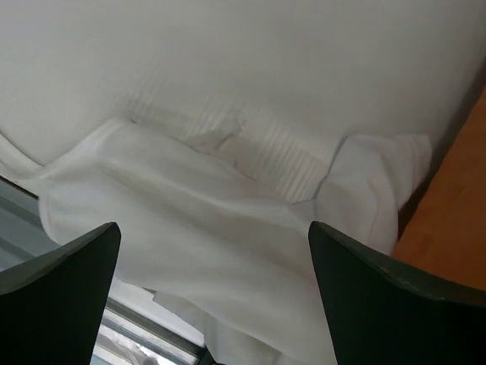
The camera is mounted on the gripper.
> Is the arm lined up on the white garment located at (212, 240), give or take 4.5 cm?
No
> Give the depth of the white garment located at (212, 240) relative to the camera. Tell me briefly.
From the viewpoint of this photo, the white garment located at (212, 240) is 22.8 cm away.
